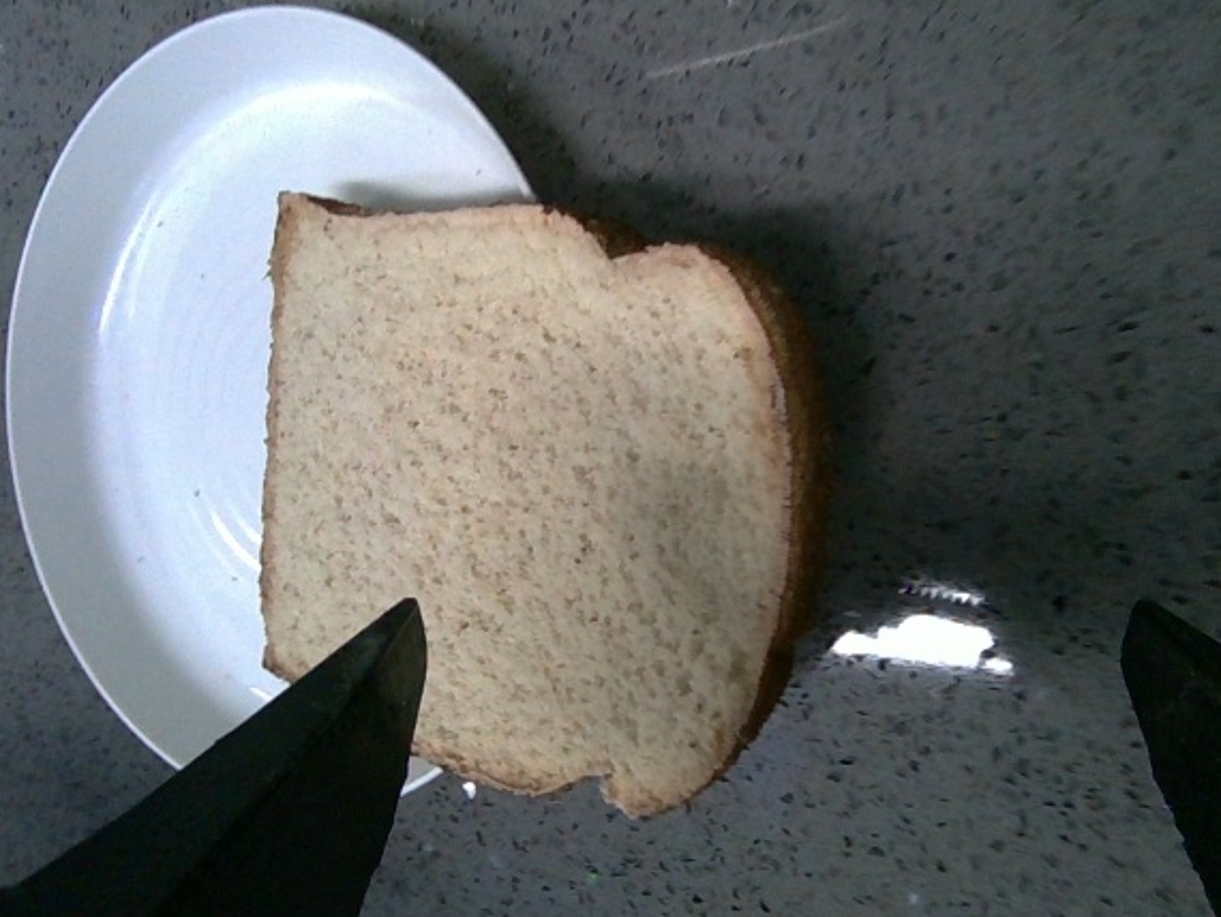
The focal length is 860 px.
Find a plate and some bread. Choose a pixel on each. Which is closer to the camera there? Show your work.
Plate: at (140, 316), depth: about 23.4 cm
Bread: at (545, 431), depth: about 14.7 cm
Compare the depths: 14.7 < 23.4
Closer to the camera: bread
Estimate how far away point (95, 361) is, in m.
0.238
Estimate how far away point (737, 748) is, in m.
0.130
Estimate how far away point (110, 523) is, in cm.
24.1
